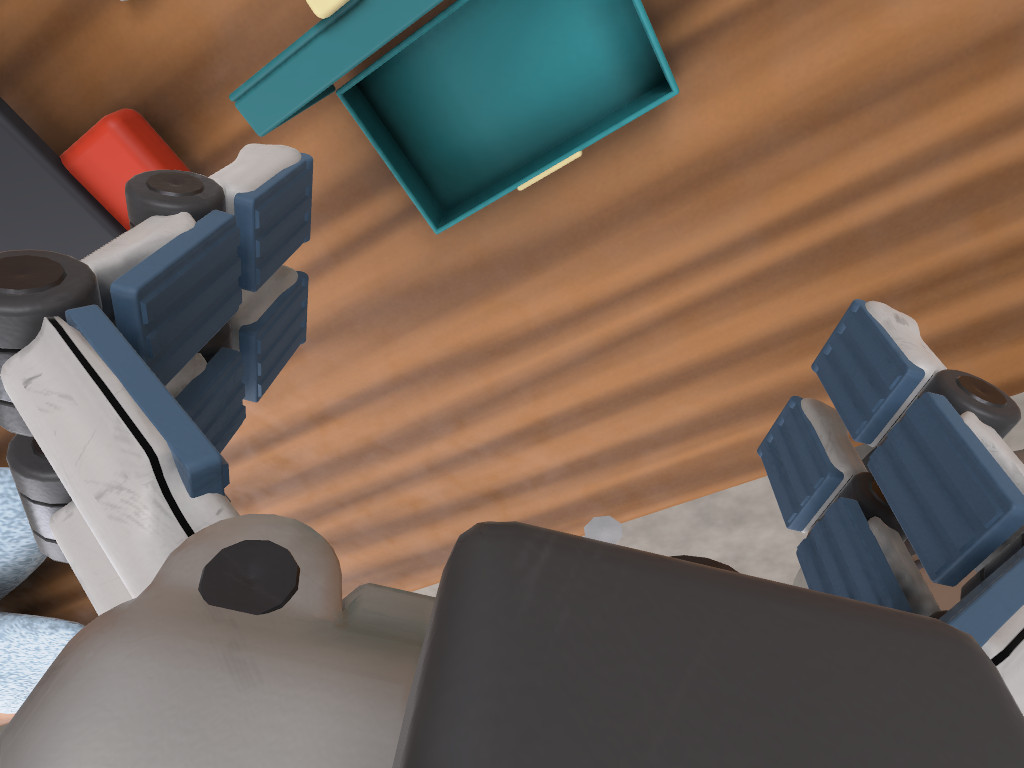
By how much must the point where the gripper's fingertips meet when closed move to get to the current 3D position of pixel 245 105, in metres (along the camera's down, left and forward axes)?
(-0.092, 0.114, 0.092)

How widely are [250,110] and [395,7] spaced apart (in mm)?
70

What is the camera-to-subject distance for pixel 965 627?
68 millimetres

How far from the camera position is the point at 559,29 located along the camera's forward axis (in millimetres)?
317

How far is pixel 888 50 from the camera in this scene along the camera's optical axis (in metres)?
0.313

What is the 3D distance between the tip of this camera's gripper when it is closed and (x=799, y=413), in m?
0.061

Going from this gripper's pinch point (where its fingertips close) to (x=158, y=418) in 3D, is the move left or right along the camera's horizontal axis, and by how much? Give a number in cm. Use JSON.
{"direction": "left", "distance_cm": 4.9}

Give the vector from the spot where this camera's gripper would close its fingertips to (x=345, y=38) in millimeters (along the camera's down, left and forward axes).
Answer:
(-108, 71, 75)

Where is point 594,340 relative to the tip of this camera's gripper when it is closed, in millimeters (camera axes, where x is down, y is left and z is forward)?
(-14, -45, 280)

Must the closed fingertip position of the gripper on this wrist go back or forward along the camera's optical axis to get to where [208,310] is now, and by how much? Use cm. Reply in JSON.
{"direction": "back", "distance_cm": 4.6}

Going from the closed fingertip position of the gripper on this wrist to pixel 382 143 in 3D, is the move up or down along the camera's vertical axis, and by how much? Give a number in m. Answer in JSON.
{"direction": "up", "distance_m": 0.116}

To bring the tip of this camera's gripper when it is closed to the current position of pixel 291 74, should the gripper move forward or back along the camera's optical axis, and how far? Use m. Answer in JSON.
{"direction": "forward", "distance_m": 0.084}

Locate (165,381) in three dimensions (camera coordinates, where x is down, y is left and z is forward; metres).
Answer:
(0.000, 0.052, 0.095)

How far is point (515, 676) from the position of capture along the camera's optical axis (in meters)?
0.027

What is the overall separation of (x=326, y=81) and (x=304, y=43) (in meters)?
0.014

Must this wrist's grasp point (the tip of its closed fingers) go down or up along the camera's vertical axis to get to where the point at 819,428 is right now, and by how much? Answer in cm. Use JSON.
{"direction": "down", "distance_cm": 2.6}

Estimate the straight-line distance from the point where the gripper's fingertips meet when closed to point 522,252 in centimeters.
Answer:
25.5

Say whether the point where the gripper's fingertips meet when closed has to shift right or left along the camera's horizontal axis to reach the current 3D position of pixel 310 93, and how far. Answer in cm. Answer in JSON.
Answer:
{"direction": "left", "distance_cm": 8.8}

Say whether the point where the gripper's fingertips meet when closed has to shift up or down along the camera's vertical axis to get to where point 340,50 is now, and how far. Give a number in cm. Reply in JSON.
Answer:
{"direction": "up", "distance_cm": 10.5}
